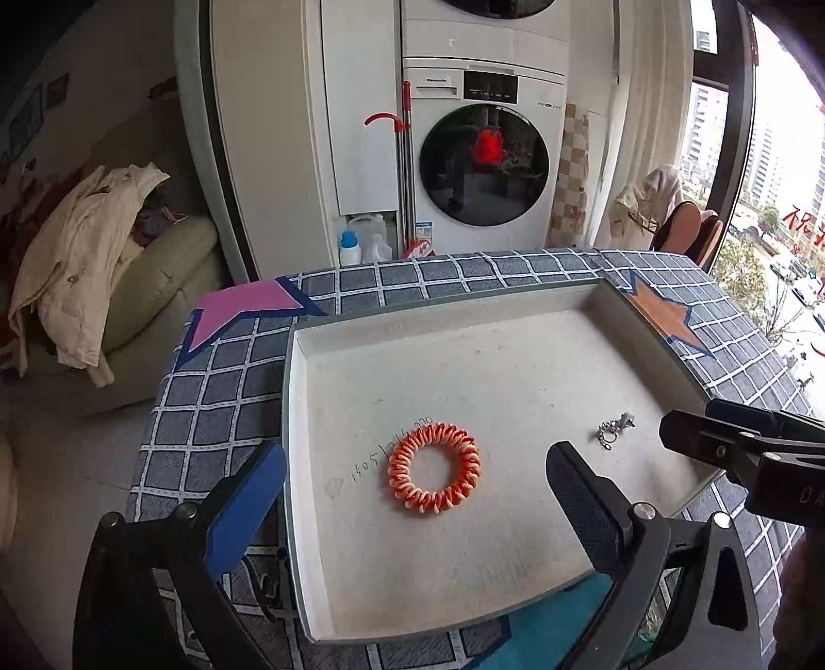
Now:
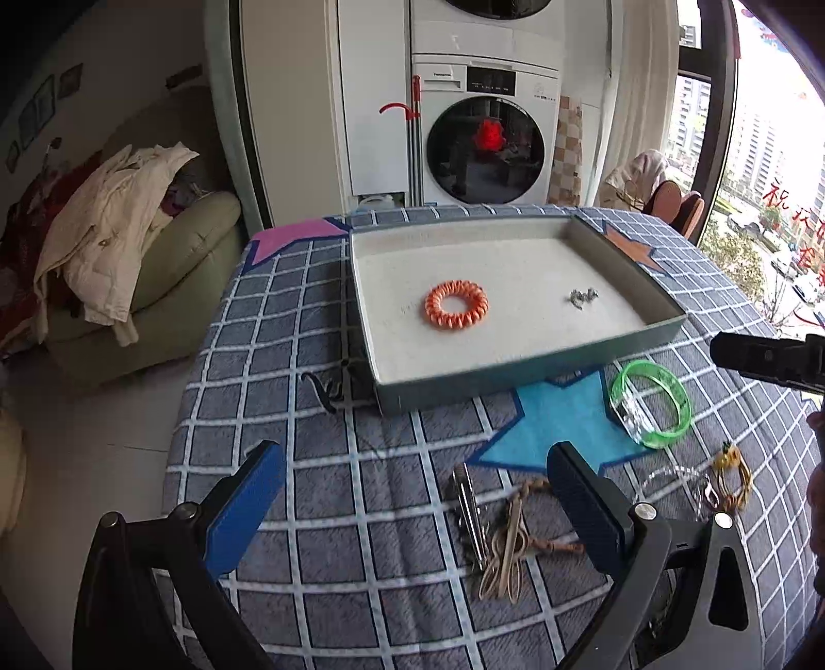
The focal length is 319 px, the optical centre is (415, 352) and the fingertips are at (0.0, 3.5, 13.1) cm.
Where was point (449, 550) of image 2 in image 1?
out of view
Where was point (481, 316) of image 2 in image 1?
[467, 495]
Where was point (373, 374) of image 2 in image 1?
[304, 621]
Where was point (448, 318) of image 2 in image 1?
[419, 501]
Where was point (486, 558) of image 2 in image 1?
out of view
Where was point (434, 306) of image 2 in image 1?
[401, 478]
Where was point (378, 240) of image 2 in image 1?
[334, 334]
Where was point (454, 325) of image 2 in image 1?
[426, 510]
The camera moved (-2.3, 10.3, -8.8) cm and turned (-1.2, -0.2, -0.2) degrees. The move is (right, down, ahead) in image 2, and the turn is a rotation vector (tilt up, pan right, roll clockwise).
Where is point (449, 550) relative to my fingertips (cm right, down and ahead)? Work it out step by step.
Same point in image 1: out of view, so can't triangulate
Estimated depth ≈ 14.5 cm
Right of the camera ≈ 1.8 cm
Down from the camera ≈ 10.5 cm
From the fingertips = (right, down, depth) - fingertips = (1.8, 10.5, 14.5) - (0.0, 3.5, 13.1) = (1.8, 7.0, 1.4) cm
Between the fingers? no
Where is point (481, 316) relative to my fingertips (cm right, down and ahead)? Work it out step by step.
Same point in image 1: (467, 495)
Lens distortion: small
With the camera's turn undone = (467, 495) rotated by (1.2, 0.2, 0.2) degrees = (467, 487)
Parallax in y = 487 - 316 = 171 px
Pixels from centre = 487 - 352 = 135 px
Depth = (focal length · move down - pixels from centre · move ahead) / parallax = (319 · 10.3 - 135 · (-8.8)) / 171 = (3285.7 - (-1188)) / 171 = 4473.7 / 171 = 26.2 cm
Right of the camera = (x - centre x) · depth / focal length = (481 - 415) · 26.2 / 319 = 5.4 cm
Down from the camera = (y - centre y) · depth / focal length = (316 - 352) · 26.2 / 319 = -3.0 cm
From the fingertips = (right, down, depth) - fingertips = (5.4, -3.0, 26.2) - (0.0, 3.5, 13.1) = (5.4, -6.5, 13.1) cm
Between the fingers? no
